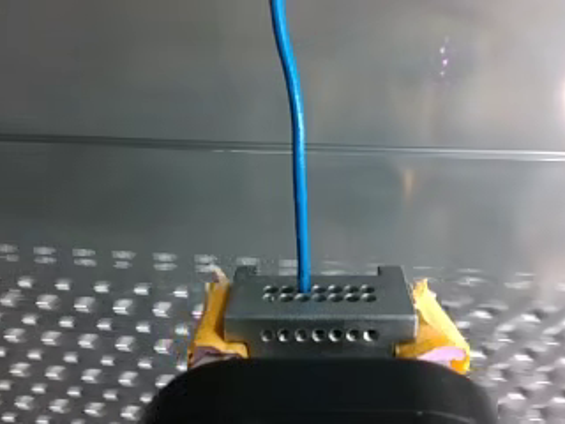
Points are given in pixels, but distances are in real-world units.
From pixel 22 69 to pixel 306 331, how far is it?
196mm

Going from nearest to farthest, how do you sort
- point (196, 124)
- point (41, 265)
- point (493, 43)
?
point (493, 43)
point (196, 124)
point (41, 265)

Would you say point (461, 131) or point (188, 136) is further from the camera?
point (188, 136)

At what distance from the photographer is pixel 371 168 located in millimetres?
223

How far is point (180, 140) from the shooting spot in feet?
0.772

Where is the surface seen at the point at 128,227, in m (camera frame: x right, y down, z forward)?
(-0.072, 0.007, 0.251)

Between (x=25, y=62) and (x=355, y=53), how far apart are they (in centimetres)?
14.2

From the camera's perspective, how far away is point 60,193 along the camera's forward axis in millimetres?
253

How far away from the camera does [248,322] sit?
0.110 metres

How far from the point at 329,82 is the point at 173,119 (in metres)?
0.069

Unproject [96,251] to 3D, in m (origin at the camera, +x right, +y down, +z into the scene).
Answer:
(-0.088, 0.019, 0.257)

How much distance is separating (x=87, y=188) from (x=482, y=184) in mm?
175

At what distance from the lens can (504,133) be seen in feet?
0.689

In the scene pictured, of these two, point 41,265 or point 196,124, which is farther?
point 41,265

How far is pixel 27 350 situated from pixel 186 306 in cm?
9.1

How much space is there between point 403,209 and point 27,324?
19.6 cm

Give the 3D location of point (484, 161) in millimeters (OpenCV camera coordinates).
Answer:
(83, -21, 214)

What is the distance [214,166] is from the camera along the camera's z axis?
0.236m

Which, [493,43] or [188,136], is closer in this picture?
[493,43]

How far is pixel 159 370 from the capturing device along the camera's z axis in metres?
0.269

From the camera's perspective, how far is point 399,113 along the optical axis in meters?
0.215

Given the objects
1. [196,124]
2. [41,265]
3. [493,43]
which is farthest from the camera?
[41,265]

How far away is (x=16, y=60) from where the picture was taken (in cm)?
23.9
